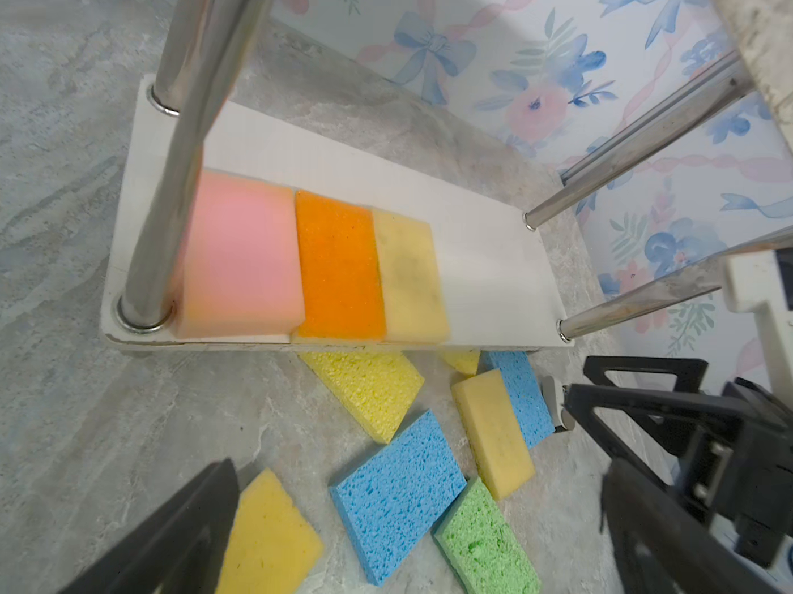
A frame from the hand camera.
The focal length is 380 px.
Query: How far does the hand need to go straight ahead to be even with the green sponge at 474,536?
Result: About 14.4 cm
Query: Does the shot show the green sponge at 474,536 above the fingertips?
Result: No
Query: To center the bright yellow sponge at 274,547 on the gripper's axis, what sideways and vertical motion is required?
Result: Left 9.6 cm / down 18.5 cm
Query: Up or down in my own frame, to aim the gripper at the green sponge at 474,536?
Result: Down
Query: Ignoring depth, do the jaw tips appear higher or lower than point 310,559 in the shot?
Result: Higher
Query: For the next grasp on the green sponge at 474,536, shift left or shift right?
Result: Right
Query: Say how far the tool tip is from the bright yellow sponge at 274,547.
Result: About 22.4 cm
